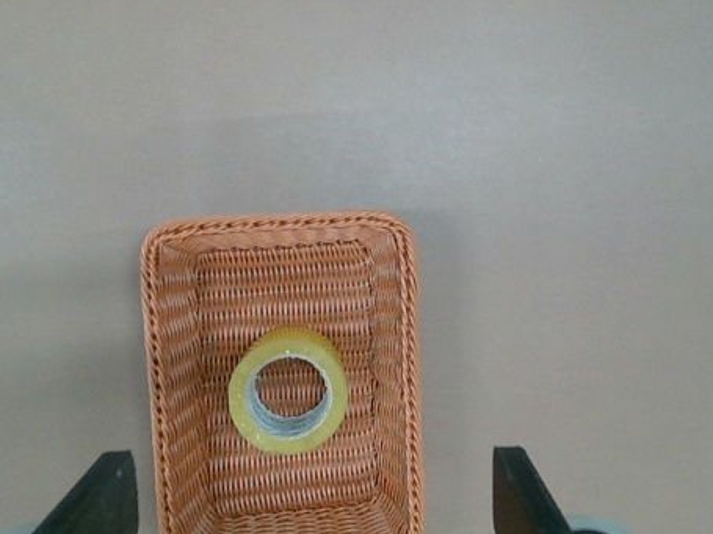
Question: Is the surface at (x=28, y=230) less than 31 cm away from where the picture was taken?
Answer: No.

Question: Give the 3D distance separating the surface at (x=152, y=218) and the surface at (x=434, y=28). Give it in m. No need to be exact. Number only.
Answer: 0.33

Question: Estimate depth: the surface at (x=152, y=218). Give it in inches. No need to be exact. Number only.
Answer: 23

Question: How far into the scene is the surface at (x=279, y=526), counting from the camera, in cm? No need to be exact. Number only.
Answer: 60

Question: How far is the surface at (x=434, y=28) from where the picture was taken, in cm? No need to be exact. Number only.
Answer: 58

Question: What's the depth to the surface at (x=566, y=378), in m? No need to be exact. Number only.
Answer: 0.63

